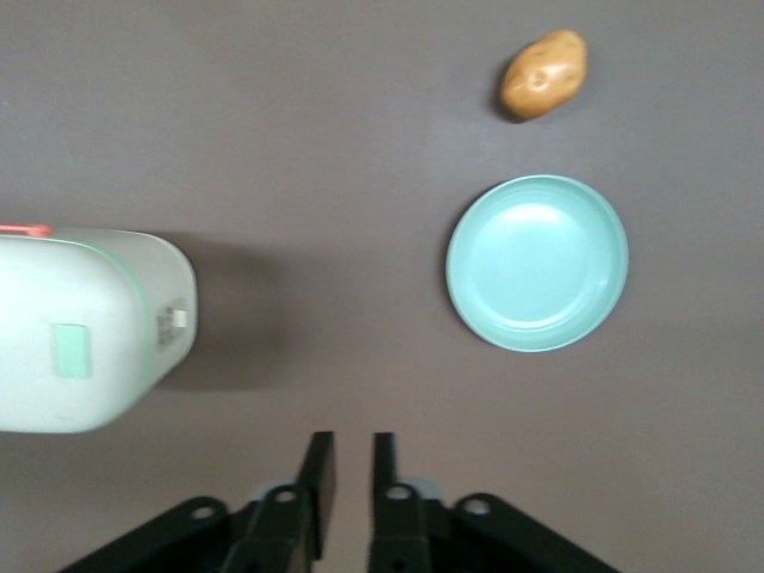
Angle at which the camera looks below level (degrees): 79°
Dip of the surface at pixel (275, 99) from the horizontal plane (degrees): 0°
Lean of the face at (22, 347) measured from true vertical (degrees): 89°
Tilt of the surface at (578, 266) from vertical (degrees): 87°
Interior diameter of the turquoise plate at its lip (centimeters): 19cm
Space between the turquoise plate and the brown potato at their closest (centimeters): 6cm
